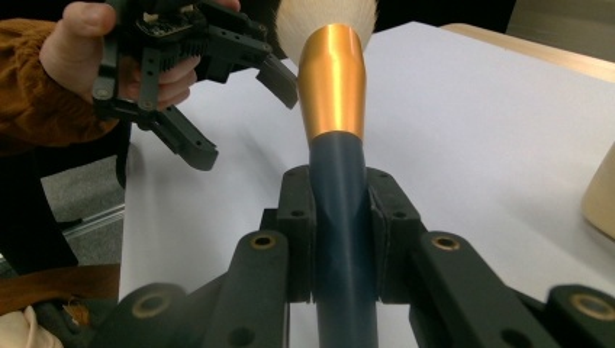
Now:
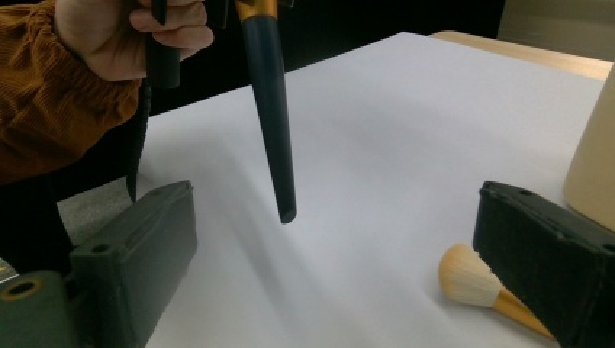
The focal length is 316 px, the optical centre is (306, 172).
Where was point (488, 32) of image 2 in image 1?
[498, 27]
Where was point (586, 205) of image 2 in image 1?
[607, 221]
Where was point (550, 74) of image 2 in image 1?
[567, 76]
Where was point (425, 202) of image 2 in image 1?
[433, 206]
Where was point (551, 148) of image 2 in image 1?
[567, 156]
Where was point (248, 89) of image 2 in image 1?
[249, 73]
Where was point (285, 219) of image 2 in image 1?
moved
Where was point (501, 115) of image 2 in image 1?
[514, 116]
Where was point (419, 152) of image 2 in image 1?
[428, 152]
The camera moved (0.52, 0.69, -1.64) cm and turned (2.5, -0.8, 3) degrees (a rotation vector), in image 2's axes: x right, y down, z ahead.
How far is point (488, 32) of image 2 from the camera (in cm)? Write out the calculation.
Match in image 1: (498, 27)
Lens distortion: small
Without the rotation = (498, 27) rotated by (-2.5, 0.8, -3) degrees = (493, 32)
Shift in x = 493 - 488 = 5 px, too small to triangulate
Estimated depth: about 121.1 cm
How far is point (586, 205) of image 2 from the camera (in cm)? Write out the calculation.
Match in image 1: (607, 221)
Lens distortion: small
Without the rotation = (607, 221) rotated by (-2.5, 0.8, -3) degrees = (620, 220)
Shift in x = 620 - 586 = 34 px
Pixels from centre = 620 - 306 = 314 px
Depth = (focal length * move right - pixels from centre * move ahead) / shift = (316 * 0.52 - 314 * (-1.64)) / 34 = (164.32 - (-514.96)) / 34 = 679.28 / 34 = 20.0 cm
